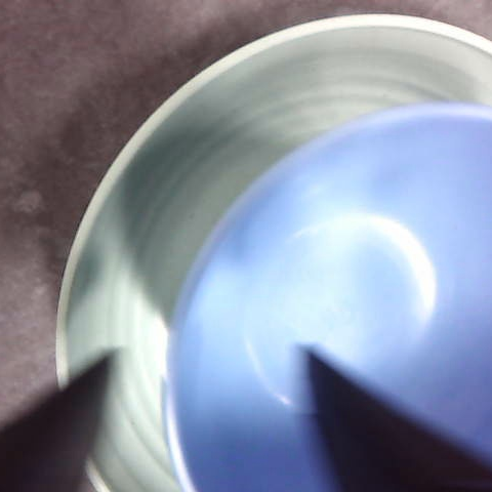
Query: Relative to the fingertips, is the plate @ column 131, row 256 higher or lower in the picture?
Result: Higher.
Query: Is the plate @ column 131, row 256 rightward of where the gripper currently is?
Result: No.
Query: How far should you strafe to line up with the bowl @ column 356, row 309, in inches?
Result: 2.1 to the right
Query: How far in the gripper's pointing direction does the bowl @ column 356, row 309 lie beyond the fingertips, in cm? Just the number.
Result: 5.2
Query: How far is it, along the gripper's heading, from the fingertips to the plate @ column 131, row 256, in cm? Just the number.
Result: 3.6
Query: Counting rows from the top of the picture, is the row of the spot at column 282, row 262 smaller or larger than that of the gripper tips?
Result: Smaller.
